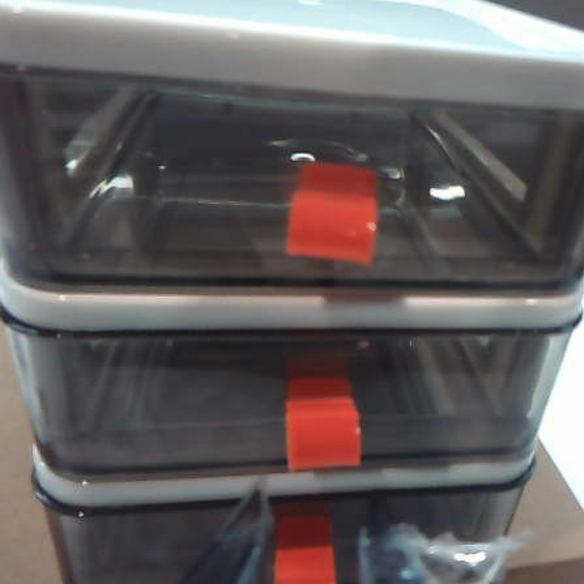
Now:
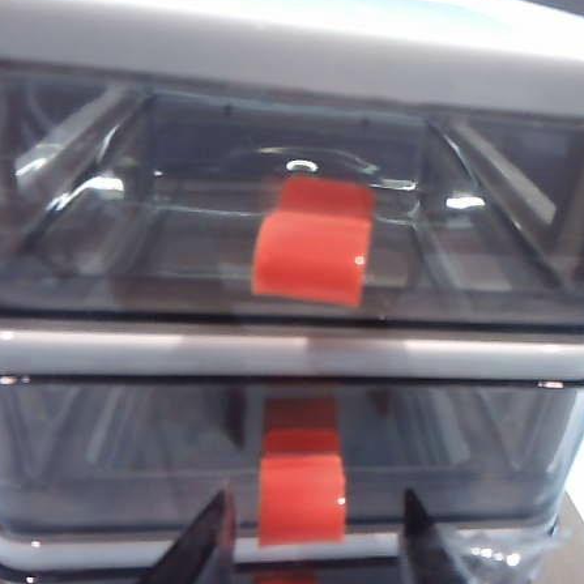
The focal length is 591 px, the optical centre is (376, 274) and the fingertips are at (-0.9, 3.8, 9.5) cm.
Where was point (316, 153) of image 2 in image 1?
[314, 144]
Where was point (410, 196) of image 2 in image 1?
[397, 185]
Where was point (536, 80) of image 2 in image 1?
[505, 78]
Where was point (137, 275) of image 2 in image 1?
[169, 247]
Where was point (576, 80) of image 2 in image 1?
[539, 78]
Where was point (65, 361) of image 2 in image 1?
[115, 318]
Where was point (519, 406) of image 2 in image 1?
[499, 355]
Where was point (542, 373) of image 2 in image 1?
[519, 322]
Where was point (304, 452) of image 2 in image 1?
[321, 395]
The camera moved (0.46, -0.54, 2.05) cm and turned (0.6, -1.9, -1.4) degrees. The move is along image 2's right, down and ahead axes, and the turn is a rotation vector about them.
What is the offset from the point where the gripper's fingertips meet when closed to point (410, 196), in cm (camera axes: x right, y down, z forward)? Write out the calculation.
Match in image 1: (397, 185)
Lens distortion: small
Corrected for the turn = (397, 185) rotated by (-0.6, 1.9, 1.4) degrees = (419, 192)
Parallax in x = 419 - 410 = 9 px, too small to triangulate
Depth ≈ 10.1 cm
Right of the camera = (x - centre x) · depth / focal length = (410 - 376) · 10.1 / 591 = 0.6 cm
Down from the camera = (y - centre y) · depth / focal length = (196 - 274) · 10.1 / 591 = -1.3 cm
From the fingertips = (right, down, depth) - fingertips = (0.6, -1.3, 10.1) - (-0.9, 3.8, 9.5) = (1.5, -5.1, 0.6) cm
Is that point where the fingertips would close? no
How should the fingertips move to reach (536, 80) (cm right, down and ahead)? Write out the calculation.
Match in image 1: (505, 78)
Lens distortion: small
Corrected for the turn = (505, 78) rotated by (-0.6, 1.9, 1.4) degrees = (530, 87)
Parallax in y = 87 - 80 = 7 px, too small to triangulate
Depth ≈ 9.2 cm
Right of the camera = (x - centre x) · depth / focal length = (536 - 376) · 9.2 / 591 = 2.5 cm
Down from the camera = (y - centre y) · depth / focal length = (80 - 274) · 9.2 / 591 = -3.0 cm
From the fingertips = (right, down, depth) - fingertips = (2.5, -3.0, 9.2) - (-0.9, 3.8, 9.5) = (3.4, -6.8, -0.3) cm
Is that point where the fingertips would close? no
